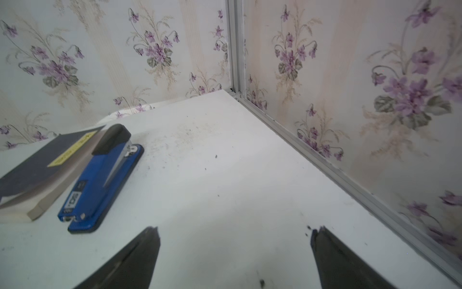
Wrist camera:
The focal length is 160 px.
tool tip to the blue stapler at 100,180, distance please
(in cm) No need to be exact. 23 cm.
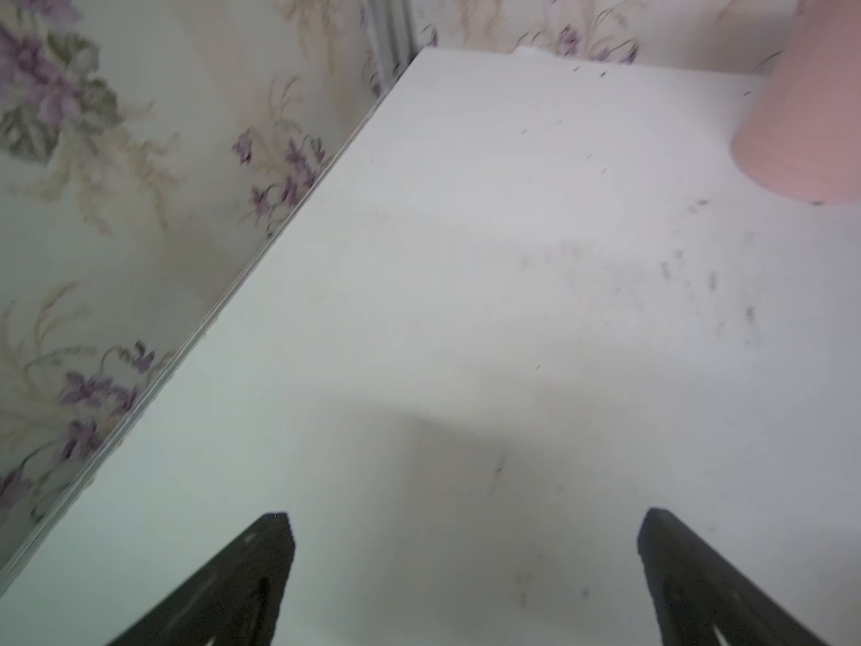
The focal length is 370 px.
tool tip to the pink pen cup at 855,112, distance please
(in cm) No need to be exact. 28 cm.
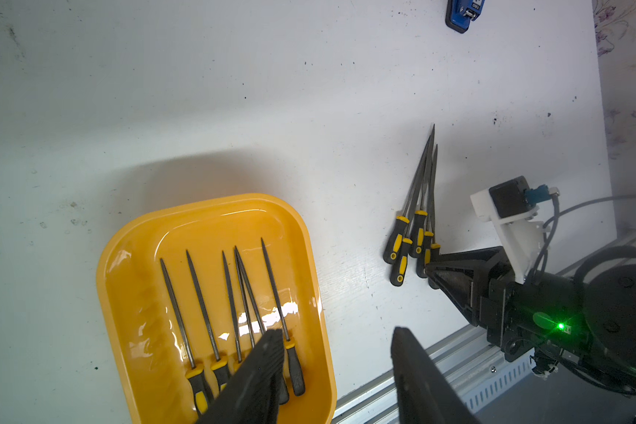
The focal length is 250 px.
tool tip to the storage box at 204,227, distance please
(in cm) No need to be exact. 22 cm.
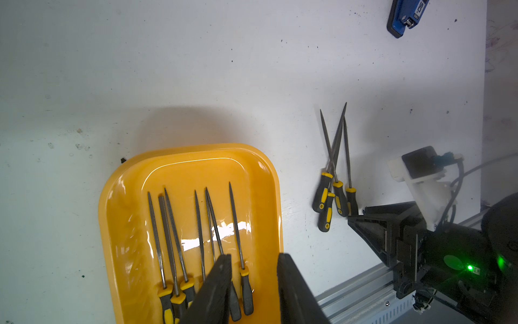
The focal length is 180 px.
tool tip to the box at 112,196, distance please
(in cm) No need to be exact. 14 cm.
